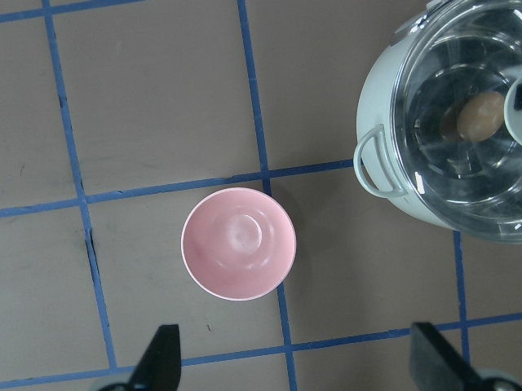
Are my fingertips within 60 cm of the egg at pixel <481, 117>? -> Yep.
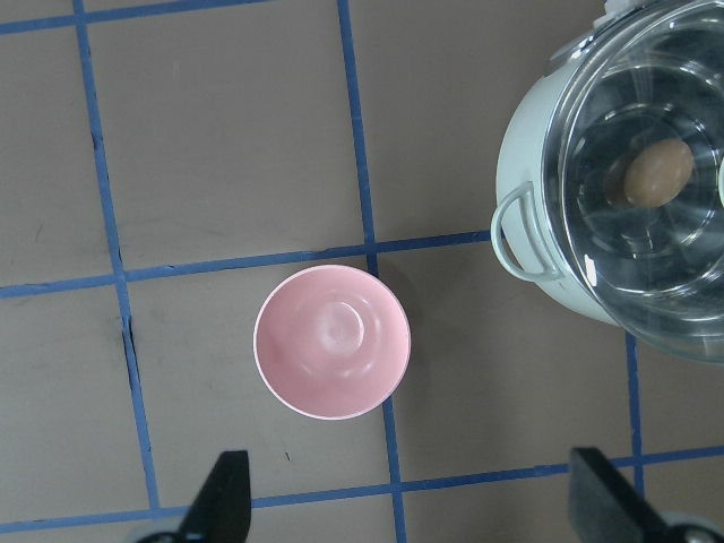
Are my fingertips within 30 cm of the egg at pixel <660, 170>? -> Nope.
